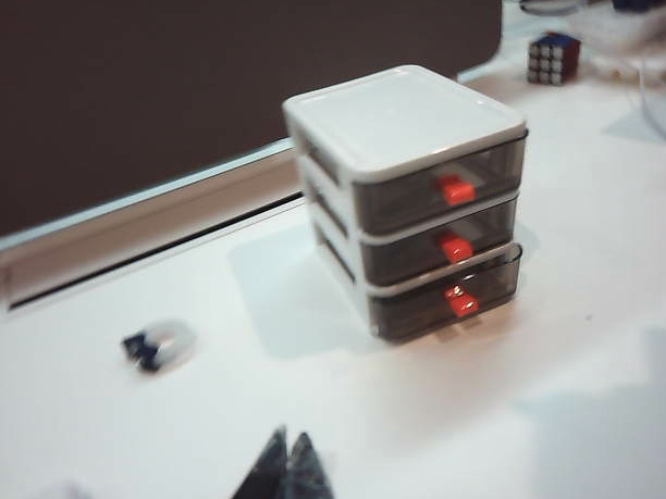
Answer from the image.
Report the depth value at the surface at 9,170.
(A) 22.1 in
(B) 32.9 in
(A) 22.1 in

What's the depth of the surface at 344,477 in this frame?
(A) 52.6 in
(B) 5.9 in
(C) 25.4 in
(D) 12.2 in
(D) 12.2 in

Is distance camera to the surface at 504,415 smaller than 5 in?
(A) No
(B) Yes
(A) No

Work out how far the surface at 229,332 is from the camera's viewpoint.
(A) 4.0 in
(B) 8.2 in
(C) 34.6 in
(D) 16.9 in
(D) 16.9 in

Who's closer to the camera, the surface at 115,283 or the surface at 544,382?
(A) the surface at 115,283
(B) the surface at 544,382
(B) the surface at 544,382

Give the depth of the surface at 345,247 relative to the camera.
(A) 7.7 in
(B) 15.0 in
(B) 15.0 in

